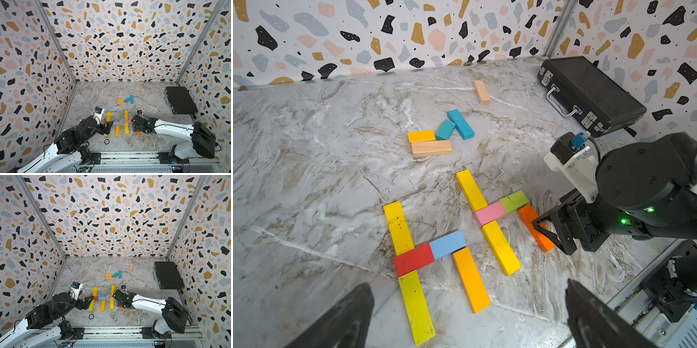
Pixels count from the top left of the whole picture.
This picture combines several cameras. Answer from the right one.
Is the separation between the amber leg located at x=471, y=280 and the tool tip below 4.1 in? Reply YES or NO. NO.
